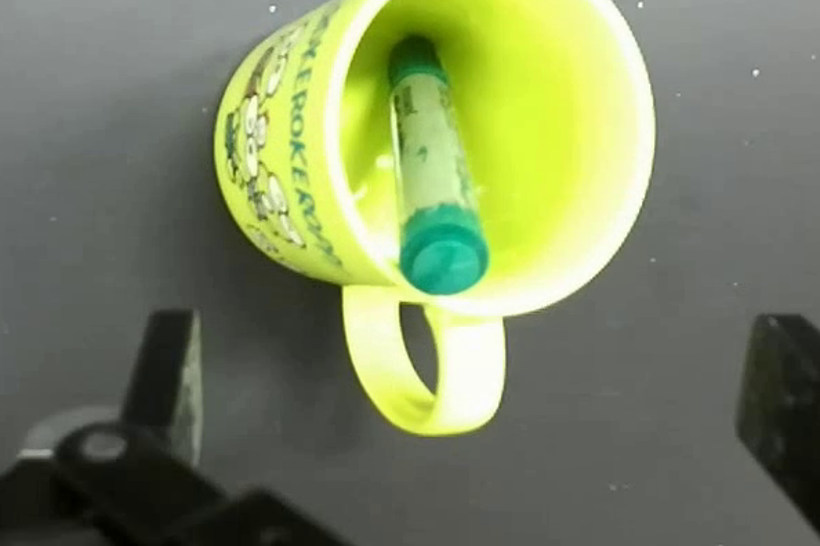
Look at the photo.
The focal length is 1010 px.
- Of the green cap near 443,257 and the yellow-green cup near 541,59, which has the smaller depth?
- the green cap
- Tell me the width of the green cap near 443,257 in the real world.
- 1.8 cm
